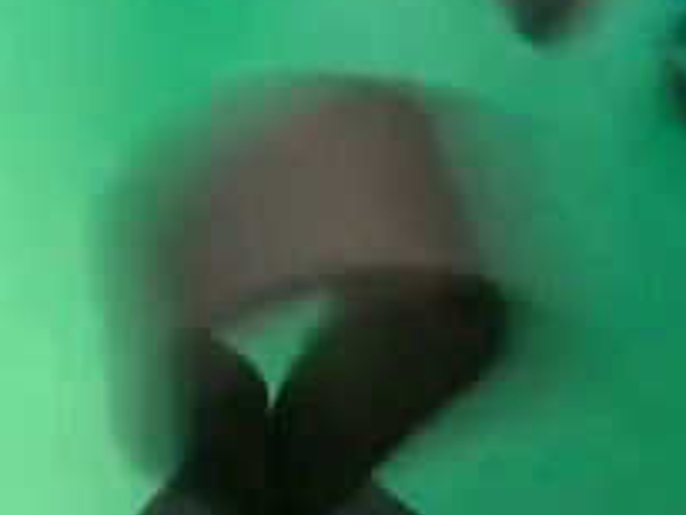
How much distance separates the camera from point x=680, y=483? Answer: ~0.283 m
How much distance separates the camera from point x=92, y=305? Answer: ~0.291 m
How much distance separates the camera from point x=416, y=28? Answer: ~0.403 m
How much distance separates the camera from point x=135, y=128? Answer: ~0.344 m
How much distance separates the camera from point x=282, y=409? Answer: ~0.088 m
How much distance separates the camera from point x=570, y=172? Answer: ~0.359 m
